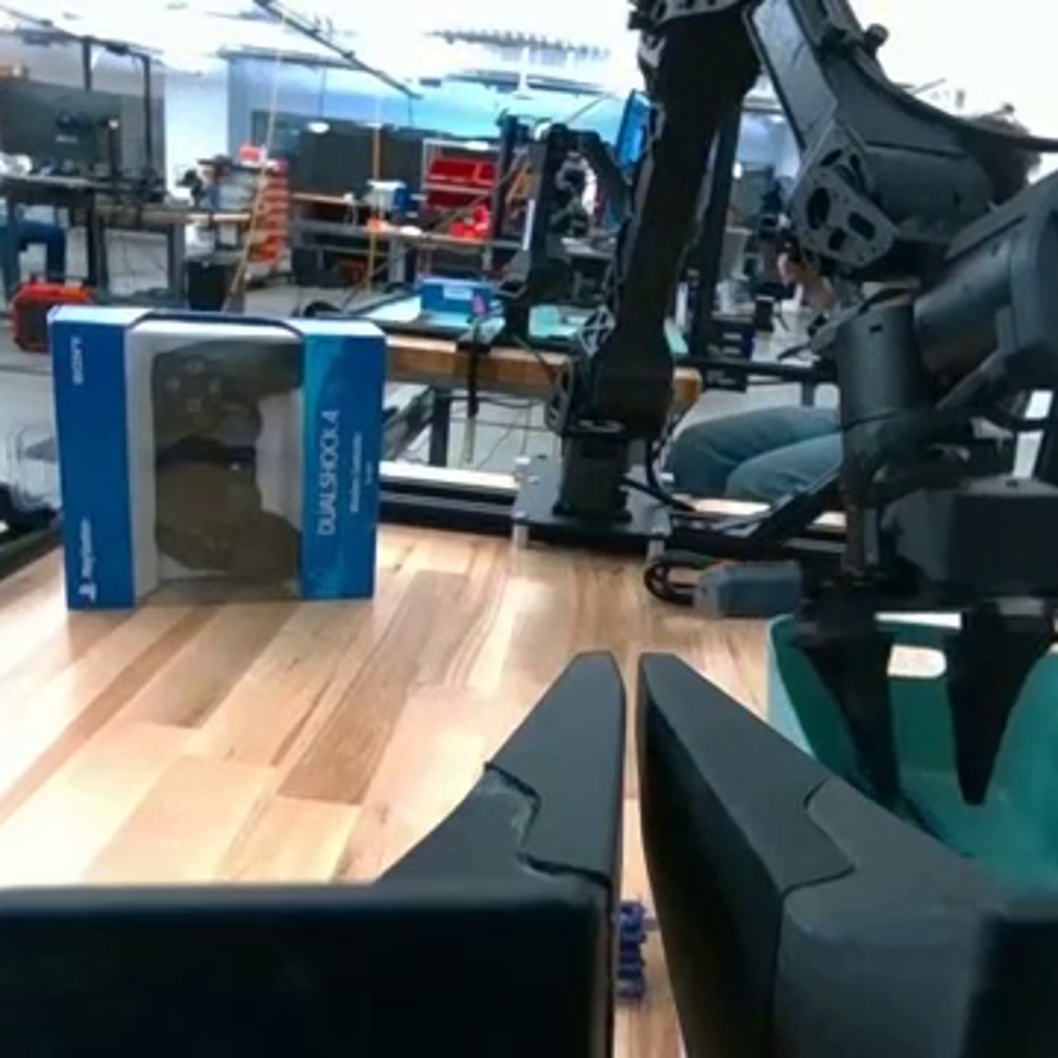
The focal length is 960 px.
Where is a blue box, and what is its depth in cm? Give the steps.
Location: (216, 407)
Edges: (60, 456), (380, 456)
Apparent span = 380 - 60 = 320 px
Real span: about 17.5 cm
Distance = focal length * real span / apparent span = 960 * 17.5 / 320 = 52.5 cm
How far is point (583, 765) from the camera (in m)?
0.076
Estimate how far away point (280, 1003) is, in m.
0.036
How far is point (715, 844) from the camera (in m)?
0.072
